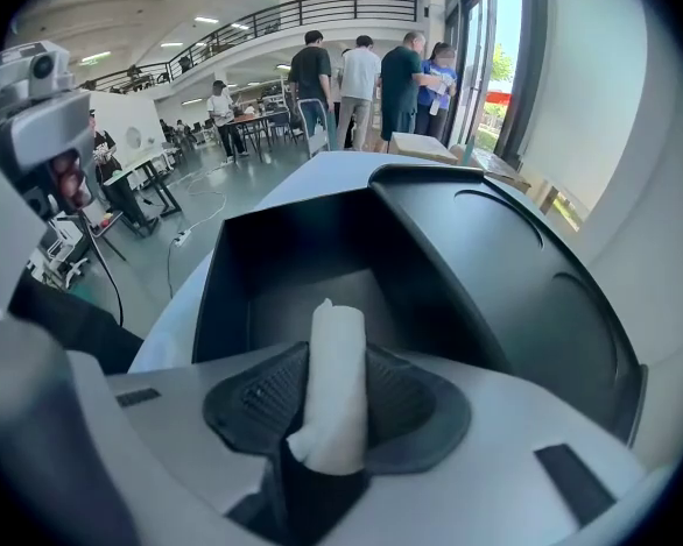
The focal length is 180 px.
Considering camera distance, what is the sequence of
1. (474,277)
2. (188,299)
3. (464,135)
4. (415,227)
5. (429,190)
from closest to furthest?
(474,277)
(415,227)
(429,190)
(188,299)
(464,135)

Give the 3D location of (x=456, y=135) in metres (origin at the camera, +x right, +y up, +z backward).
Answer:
(1.449, 1.674, -1.593)

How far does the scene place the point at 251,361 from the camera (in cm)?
6.8

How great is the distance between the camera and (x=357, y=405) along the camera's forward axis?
85 mm

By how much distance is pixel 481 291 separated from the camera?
0.077 m

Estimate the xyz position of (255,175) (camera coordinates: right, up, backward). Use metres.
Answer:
(-1.230, 1.397, -2.145)

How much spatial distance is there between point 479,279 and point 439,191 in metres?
0.091

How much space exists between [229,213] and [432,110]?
8.564 feet

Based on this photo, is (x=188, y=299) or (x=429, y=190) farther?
(x=188, y=299)

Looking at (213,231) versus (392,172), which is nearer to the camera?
(392,172)

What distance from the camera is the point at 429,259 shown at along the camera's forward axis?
0.092 metres

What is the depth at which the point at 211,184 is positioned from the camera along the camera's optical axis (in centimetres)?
202.5

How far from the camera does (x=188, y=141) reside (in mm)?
2544

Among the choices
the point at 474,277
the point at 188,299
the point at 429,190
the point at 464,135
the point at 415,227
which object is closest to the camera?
the point at 474,277

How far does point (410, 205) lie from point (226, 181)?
2891 mm

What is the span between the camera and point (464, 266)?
87 mm

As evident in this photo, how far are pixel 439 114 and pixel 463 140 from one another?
1.405ft

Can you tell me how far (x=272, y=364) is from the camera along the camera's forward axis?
0.072 m

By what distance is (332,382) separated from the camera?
3.54 inches

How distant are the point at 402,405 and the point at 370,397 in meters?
0.031

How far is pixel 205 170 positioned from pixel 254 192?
1.660 meters

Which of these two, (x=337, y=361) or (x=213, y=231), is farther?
(x=213, y=231)

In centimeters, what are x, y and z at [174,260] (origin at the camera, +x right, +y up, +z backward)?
(-150.4, 9.1, -121.2)
